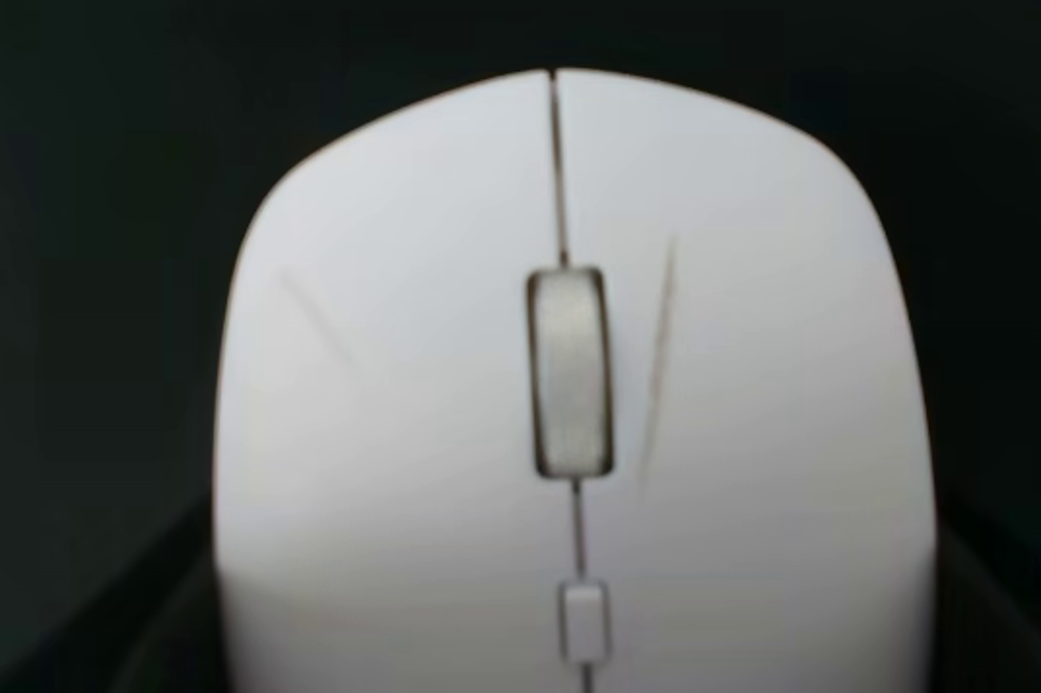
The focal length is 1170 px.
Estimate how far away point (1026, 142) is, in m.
0.14
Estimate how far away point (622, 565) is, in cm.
9.8
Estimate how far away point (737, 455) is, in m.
0.10
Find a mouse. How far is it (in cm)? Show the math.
Position in the image: (571, 402)
Opposite edges: (220, 380), (919, 380)
Size in pixels = 919 - 220 = 699 px
Physical size ≈ 6.1 cm
Distance = focal length · physical size / size in pixels = 1170 · 6.1 / 699 = 10.2 cm
